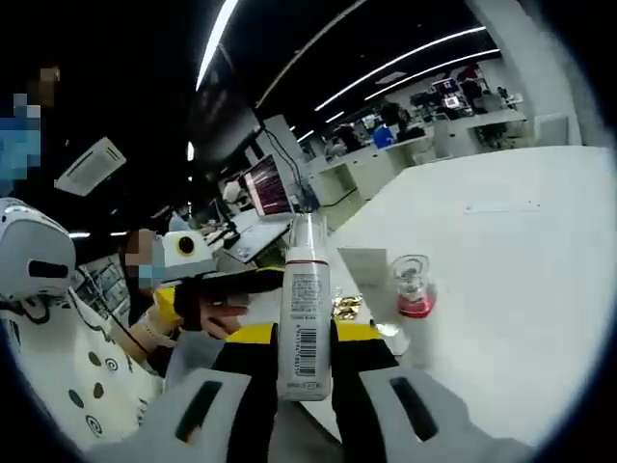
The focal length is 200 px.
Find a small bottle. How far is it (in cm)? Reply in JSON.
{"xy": [303, 380], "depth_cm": 8.5}
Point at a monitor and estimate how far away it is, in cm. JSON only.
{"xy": [264, 182], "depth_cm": 78.1}
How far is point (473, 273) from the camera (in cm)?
26.7
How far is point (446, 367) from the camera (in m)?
0.17
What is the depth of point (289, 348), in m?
0.09
